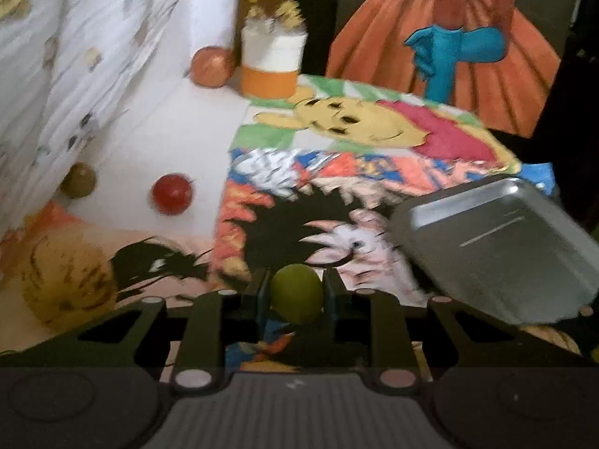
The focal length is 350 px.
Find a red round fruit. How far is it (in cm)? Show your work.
Pixel: (170, 192)
Edges: (172, 174), (172, 214)
Span in the image = 214 - 174 = 40 px
Actual span ≈ 2.9 cm
Depth = focal length · actual span / span in the image = 350 · 2.9 / 40 = 25.4 cm
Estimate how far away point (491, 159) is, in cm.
40.5
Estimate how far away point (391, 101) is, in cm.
50.5
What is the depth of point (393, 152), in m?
0.364
